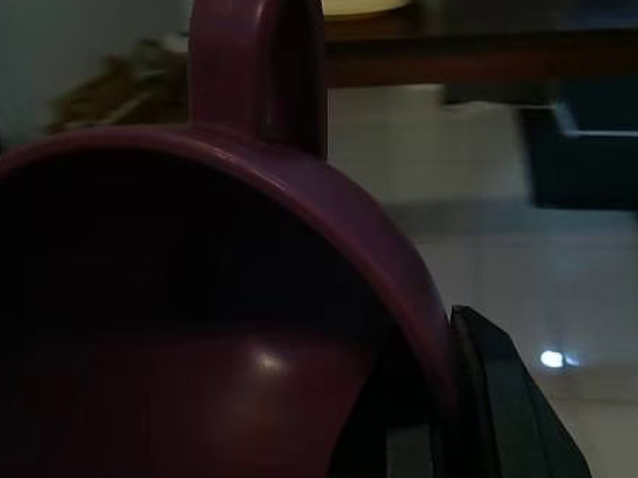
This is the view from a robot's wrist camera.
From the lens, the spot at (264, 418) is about 123 mm away.
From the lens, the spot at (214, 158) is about 66 mm away.
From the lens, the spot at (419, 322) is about 69 mm away.
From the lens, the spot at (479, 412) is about 66 mm away.
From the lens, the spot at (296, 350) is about 125 mm away.
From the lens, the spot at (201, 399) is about 124 mm away.
